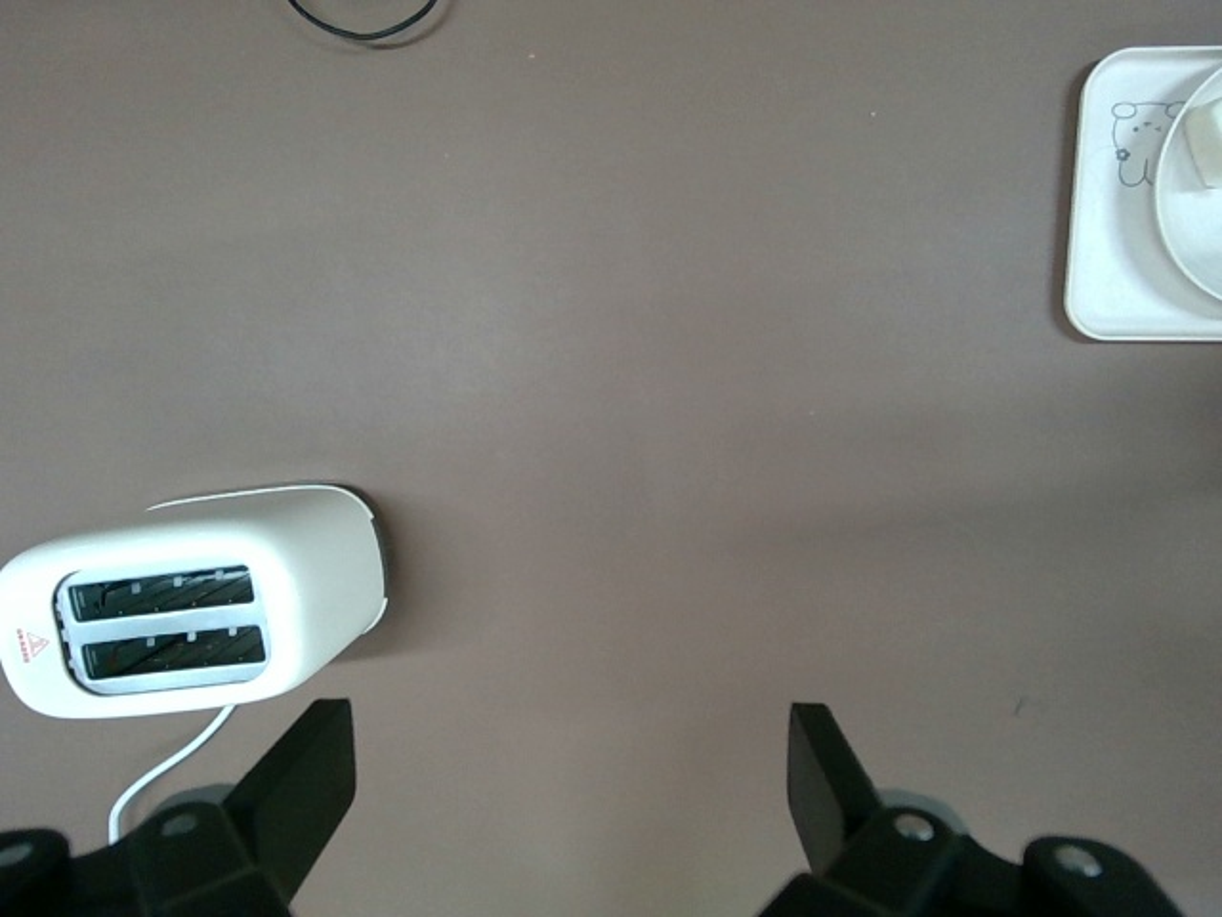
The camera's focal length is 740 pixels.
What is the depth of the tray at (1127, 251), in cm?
56.5
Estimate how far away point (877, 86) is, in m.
0.58
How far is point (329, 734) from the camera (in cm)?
13.9
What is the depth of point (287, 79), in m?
0.59
